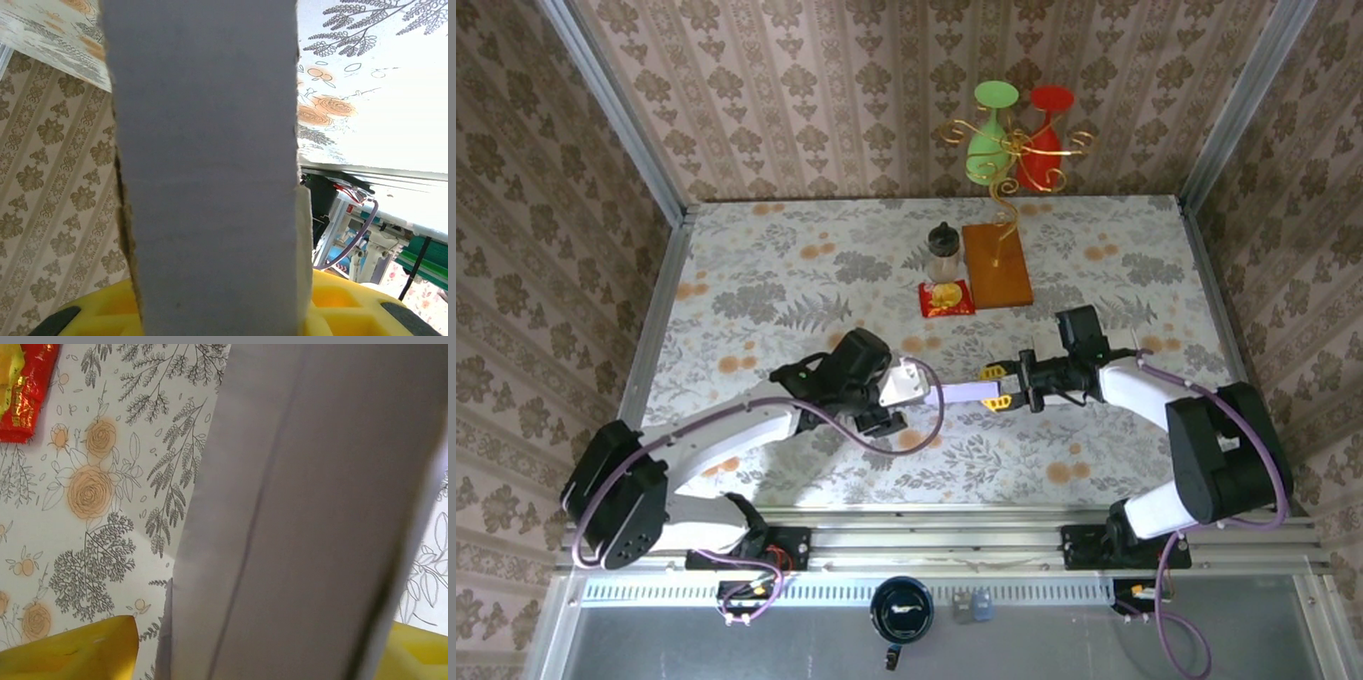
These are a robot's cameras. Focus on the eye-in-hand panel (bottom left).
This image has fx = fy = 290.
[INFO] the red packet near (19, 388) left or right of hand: Left.
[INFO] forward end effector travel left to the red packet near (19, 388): 17.1 cm.
